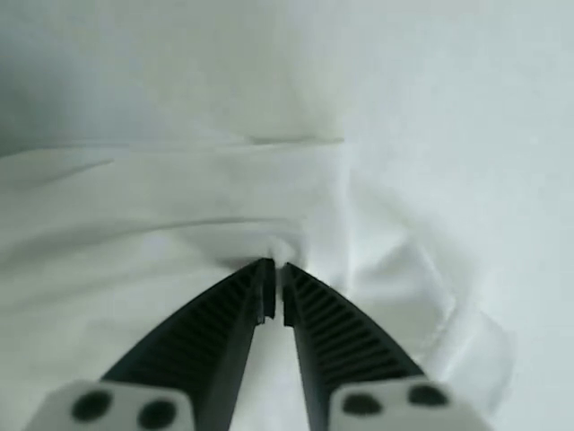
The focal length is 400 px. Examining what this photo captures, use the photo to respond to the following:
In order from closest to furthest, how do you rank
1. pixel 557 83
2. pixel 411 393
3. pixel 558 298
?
pixel 411 393 < pixel 557 83 < pixel 558 298

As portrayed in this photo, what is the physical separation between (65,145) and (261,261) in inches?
2.67

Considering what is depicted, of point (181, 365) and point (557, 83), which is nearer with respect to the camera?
point (181, 365)

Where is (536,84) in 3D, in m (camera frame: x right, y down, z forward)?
(0.066, -0.036, 0.111)

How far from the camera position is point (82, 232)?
0.126m

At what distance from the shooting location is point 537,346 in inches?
5.79

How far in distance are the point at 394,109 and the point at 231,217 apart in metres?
0.058

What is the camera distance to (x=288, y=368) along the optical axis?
0.150 meters

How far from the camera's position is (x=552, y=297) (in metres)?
0.139

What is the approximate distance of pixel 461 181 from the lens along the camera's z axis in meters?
0.123

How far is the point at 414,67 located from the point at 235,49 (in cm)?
4.9

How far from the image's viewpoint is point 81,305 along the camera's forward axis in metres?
0.136

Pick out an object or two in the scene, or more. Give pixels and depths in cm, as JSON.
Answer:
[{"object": "white shirt", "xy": [179, 197], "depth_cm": 12.5}]

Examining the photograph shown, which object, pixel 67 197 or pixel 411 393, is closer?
pixel 411 393

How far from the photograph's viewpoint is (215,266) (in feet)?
0.436

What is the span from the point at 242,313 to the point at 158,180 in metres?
0.049

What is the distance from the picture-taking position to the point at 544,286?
13.7 centimetres

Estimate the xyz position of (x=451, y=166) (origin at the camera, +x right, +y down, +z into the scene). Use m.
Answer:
(0.047, -0.015, 0.121)
